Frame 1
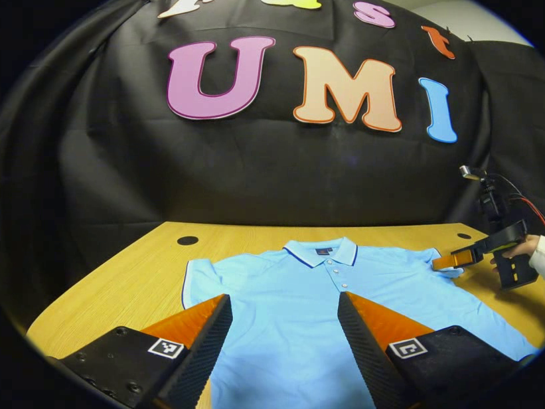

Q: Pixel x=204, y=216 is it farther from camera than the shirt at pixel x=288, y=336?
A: Yes
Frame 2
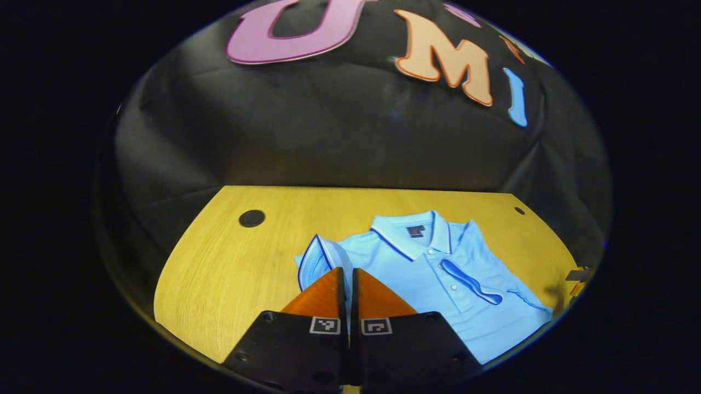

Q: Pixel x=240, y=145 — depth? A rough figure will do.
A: 31 cm
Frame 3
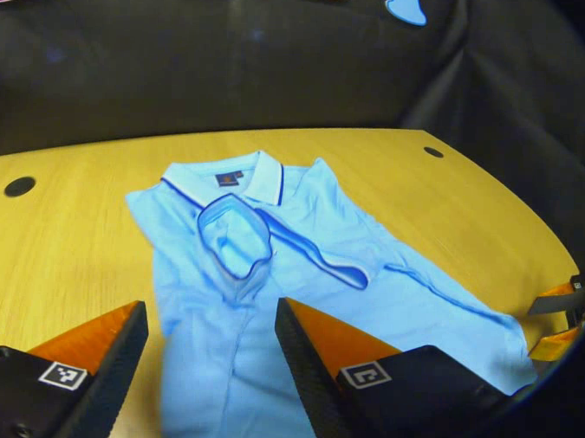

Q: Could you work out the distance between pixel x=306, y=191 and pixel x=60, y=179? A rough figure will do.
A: 34 cm
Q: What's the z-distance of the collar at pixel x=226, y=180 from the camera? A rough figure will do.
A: 35 cm
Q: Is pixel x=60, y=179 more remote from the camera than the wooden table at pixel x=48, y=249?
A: Yes
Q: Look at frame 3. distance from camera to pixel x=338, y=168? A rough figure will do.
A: 42 cm
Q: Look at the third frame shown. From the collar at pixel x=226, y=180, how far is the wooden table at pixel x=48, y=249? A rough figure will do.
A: 24 cm
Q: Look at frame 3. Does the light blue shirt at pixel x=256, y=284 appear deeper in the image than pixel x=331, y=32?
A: No
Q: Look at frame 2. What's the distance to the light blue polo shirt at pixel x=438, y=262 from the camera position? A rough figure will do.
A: 24 cm
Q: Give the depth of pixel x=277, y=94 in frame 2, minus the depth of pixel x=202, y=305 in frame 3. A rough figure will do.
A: 6 cm
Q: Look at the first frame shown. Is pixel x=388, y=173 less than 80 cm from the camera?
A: Yes
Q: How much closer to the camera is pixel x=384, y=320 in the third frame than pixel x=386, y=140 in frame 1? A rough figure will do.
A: 30 cm
